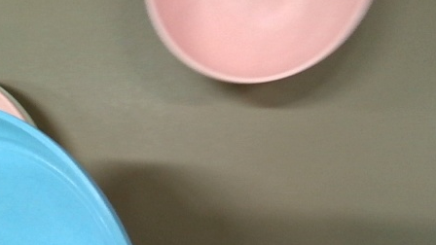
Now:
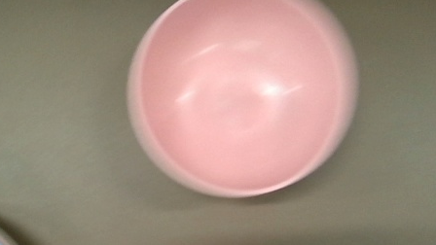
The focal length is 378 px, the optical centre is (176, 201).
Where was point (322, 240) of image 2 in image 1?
[327, 148]
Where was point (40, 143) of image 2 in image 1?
[63, 24]
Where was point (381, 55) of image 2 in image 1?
out of view
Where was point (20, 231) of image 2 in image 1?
[40, 109]
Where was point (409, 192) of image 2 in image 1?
[435, 106]
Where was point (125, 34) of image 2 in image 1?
out of view
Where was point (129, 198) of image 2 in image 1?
[140, 86]
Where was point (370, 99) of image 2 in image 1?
out of view
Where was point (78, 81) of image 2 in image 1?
out of view
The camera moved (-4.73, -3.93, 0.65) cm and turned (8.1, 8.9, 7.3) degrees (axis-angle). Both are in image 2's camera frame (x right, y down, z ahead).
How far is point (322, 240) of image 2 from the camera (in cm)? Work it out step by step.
Same point in image 1: (327, 148)
Lens distortion: small
Without the rotation = (327, 148) rotated by (-8.1, -8.9, -7.3) degrees = (257, 189)
Parallax in x = 257 − 322 = -65 px
Pixels from centre = 257 − 176 = 81 px
Depth = (focal length × move right − pixels from centre × move ahead) ÷ parallax = (378 × (-4.73) − 81 × 0.65) ÷ (-65) = (-1787.94 − 52.65) ÷ (-65) = -1840.59 ÷ (-65) = 28.3 cm
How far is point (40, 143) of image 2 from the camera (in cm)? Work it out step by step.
Same point in image 1: (63, 24)
Lens distortion: small
Without the rotation = (63, 24) rotated by (-8.1, -8.9, -7.3) degrees = (-16, 96)
Parallax in x = -16 − 40 = -56 px
Pixels from centre = -16 − 176 = -192 px
Depth = (focal length × move right − pixels from centre × move ahead) ÷ parallax = (378 × (-4.73) − (-192) × 0.65) ÷ (-56) = (-1787.94 − (-124.8)) ÷ (-56) = -1663.14 ÷ (-56) = 29.7 cm
